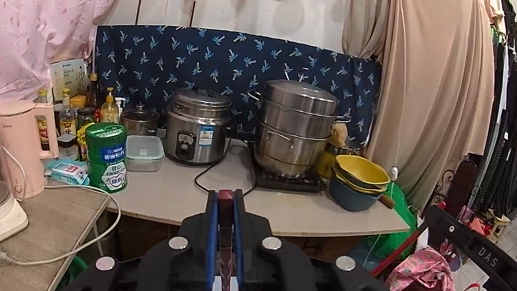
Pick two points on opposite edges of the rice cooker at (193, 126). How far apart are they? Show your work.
Real span ≈ 22.1 cm
Opposite edges: (167, 122), (225, 131)
Span in the image = sqrt((225 - 167)^2 + (131 - 122)^2) = 59 px
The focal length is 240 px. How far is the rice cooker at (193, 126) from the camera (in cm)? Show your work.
Distance from the camera = focal length * real span / span in the image = 240 * 22.1 / 59 = 89.9 cm
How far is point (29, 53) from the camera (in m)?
0.569
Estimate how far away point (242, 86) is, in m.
1.079
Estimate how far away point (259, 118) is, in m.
0.859
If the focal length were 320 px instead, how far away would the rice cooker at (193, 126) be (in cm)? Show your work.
Distance from the camera = focal length * real span / span in the image = 320 * 22.1 / 59 = 119.9 cm
